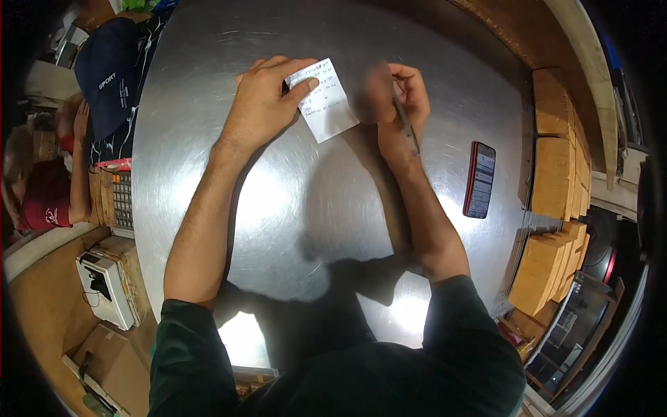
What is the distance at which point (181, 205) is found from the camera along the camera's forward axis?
0.880ft

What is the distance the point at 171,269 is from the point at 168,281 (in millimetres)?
21

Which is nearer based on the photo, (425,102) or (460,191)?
(425,102)

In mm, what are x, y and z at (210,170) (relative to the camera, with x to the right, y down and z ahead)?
(-134, -45, 217)

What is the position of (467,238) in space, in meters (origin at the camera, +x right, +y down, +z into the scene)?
(0.310, 0.063, 0.400)

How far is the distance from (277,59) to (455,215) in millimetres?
423

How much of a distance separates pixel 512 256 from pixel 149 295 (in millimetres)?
917

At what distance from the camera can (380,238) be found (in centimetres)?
34.6

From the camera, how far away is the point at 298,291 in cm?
33.7

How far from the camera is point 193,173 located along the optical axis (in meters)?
0.26

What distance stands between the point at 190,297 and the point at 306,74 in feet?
1.11

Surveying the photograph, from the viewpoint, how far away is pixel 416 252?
1.133ft

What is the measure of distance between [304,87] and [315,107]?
0.123ft

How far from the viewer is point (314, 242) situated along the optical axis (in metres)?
0.33

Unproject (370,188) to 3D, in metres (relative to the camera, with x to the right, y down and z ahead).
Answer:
(0.067, -0.033, 0.330)

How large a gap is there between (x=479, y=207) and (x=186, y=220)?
1.709 ft

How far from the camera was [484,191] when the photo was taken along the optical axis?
36.8 centimetres

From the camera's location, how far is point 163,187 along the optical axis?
254 mm

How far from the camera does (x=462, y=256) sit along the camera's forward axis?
304 mm
